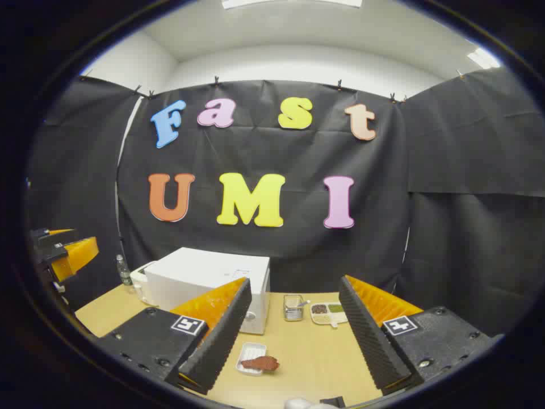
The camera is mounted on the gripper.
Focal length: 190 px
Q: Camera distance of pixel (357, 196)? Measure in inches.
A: 35.8 in
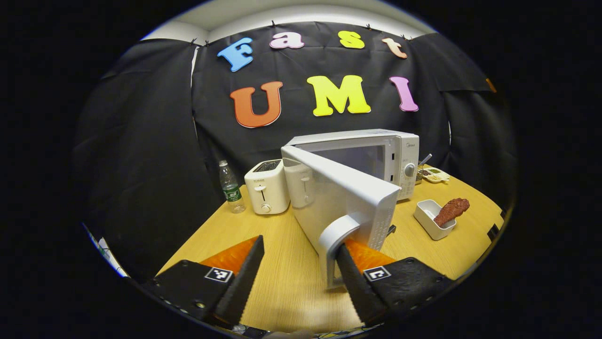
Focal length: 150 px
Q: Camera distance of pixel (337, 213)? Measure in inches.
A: 6.1 in
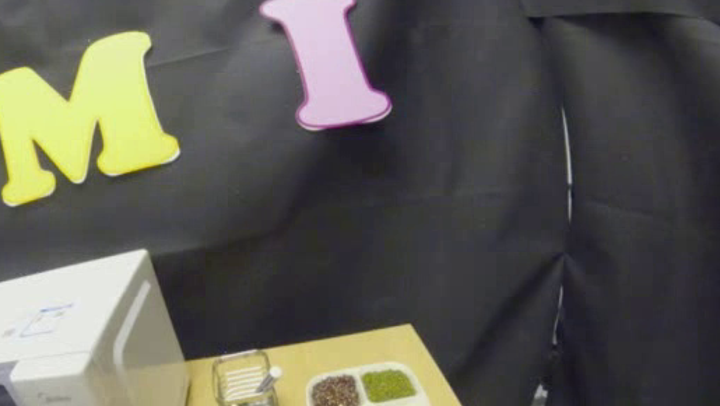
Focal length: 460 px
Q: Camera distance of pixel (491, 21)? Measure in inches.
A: 33.2 in
